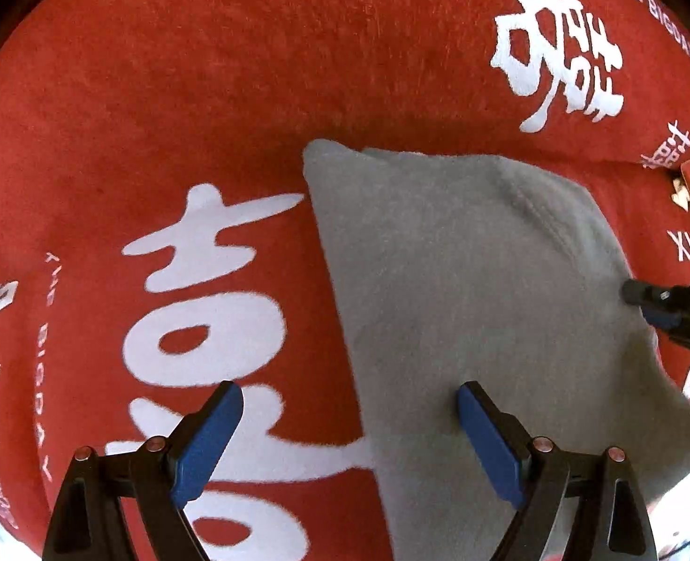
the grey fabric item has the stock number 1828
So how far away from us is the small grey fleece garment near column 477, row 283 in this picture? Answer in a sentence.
The small grey fleece garment near column 477, row 283 has a depth from the camera of 164mm.
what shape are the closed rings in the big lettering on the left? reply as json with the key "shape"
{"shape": "oval"}
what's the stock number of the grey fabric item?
1828
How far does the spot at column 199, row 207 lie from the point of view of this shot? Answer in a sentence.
From the viewpoint of this photo, the spot at column 199, row 207 is 257mm away.
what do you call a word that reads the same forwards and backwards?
a palindrome
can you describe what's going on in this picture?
a soft grey piece of fabric is spread out on a red cloth printed with white korean lettering. two dark gripper fingers with blue pads reach in from the bottom, and part of another dark gripper shows at the right edge.
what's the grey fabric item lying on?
the grey fabric item is lying on a red cloth.
